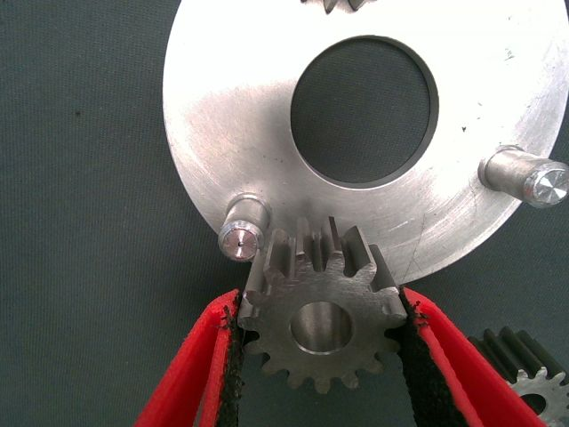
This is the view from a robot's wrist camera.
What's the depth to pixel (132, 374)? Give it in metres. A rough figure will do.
0.17 m.
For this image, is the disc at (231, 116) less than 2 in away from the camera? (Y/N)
N.
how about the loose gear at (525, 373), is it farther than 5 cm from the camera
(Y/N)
Y.
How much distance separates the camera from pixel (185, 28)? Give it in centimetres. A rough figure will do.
11 cm.
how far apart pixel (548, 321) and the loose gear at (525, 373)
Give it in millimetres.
35 mm.
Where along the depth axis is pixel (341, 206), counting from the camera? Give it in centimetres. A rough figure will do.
13 cm.
